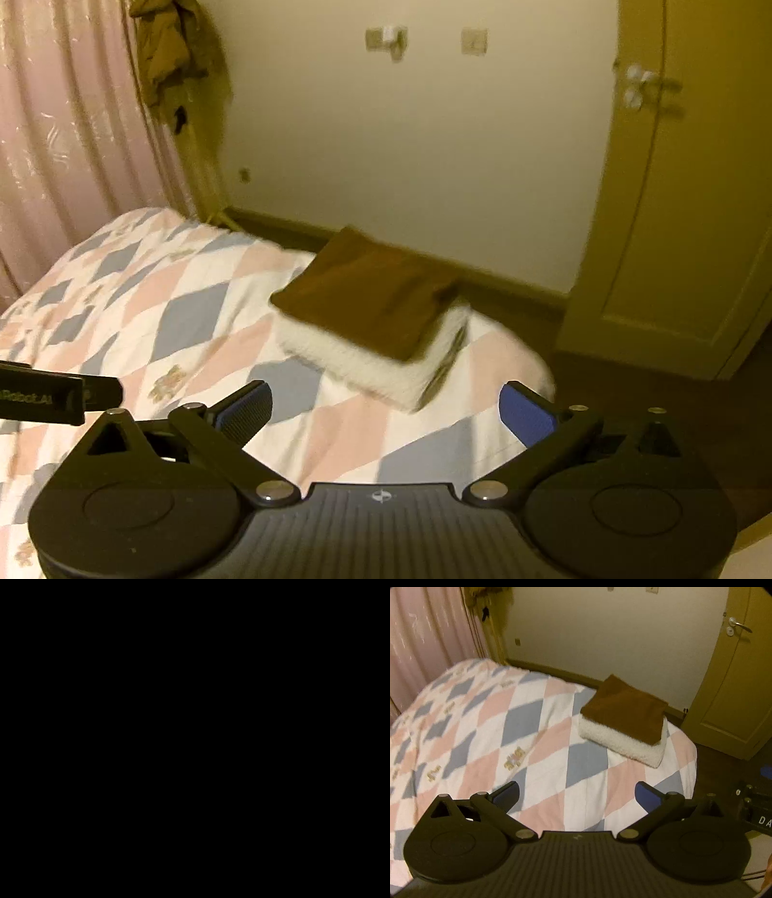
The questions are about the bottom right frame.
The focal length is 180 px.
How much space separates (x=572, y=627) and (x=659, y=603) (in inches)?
32.03

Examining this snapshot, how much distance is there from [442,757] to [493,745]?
9.79 inches

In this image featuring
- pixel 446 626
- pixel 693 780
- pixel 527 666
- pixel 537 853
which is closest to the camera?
pixel 537 853

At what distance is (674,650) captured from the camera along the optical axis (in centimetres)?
113.0

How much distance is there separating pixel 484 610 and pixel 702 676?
2.162 m

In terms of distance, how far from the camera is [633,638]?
1.236 m

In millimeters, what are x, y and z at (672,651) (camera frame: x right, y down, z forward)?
(748, -709, 1146)

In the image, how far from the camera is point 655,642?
116.9 centimetres

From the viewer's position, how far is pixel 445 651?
118.8 centimetres

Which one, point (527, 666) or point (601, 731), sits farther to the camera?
point (527, 666)

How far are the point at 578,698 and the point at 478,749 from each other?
1.453 ft

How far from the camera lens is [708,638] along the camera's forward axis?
0.893m

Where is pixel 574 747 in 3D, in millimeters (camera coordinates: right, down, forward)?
(-14, 21, 578)

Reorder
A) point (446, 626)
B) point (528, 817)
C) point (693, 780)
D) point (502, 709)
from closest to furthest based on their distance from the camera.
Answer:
point (528, 817) < point (693, 780) < point (502, 709) < point (446, 626)

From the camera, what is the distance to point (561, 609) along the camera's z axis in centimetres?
129.8

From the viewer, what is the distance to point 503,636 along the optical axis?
1.814 meters

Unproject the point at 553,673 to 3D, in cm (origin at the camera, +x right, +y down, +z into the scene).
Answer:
(-29.7, -77.8, 193.9)

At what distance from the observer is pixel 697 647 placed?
997mm

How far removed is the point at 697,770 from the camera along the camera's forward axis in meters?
1.179

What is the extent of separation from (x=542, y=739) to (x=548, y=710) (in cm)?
12.5

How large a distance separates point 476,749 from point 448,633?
4.943ft

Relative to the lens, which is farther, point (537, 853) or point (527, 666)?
point (527, 666)
